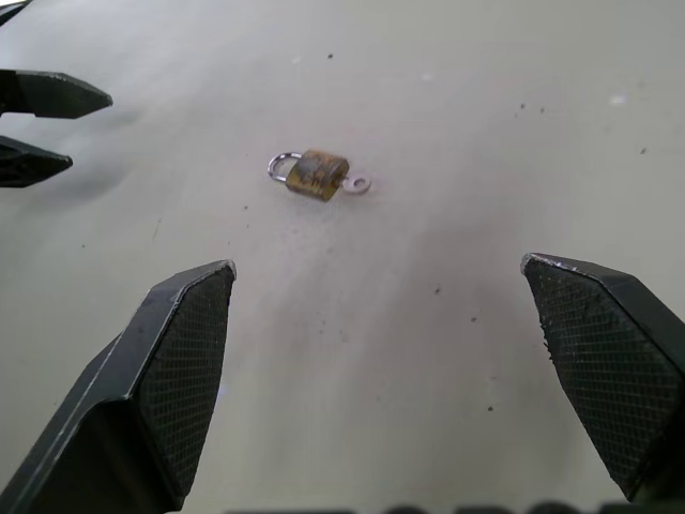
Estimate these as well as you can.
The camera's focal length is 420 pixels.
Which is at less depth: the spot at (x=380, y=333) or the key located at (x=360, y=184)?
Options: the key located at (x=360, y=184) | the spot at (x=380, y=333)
the spot at (x=380, y=333)
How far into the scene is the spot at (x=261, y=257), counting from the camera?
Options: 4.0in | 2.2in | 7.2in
7.2in
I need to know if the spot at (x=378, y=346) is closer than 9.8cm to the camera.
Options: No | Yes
No
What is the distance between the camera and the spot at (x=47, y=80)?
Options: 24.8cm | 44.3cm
24.8cm
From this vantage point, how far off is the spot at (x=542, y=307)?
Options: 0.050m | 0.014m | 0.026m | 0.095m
0.095m
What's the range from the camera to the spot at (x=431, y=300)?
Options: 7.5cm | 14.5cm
14.5cm
